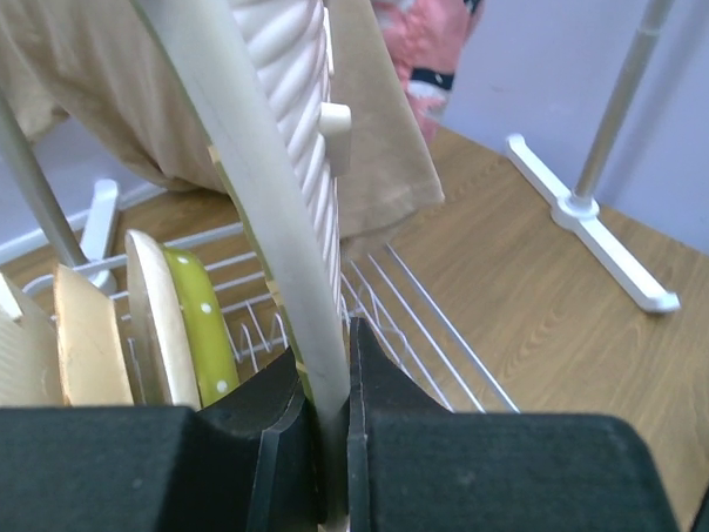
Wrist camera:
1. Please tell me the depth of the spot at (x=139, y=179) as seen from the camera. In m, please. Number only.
0.645
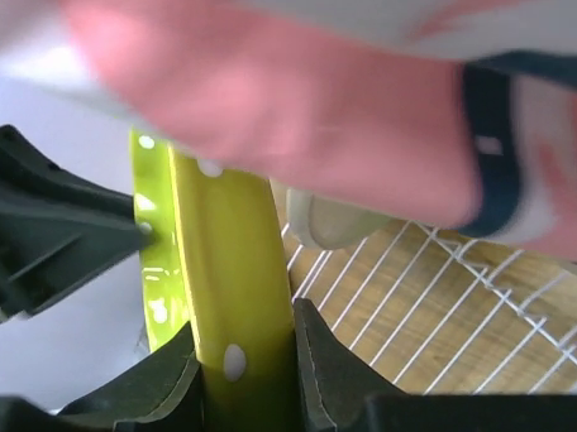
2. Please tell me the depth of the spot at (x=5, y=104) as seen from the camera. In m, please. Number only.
0.696
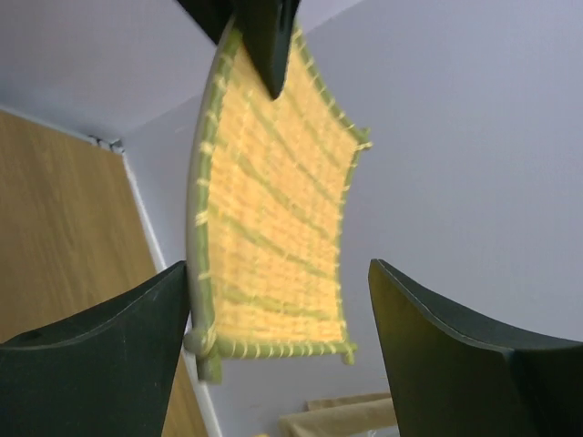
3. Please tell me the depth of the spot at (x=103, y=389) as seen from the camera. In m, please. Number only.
0.081
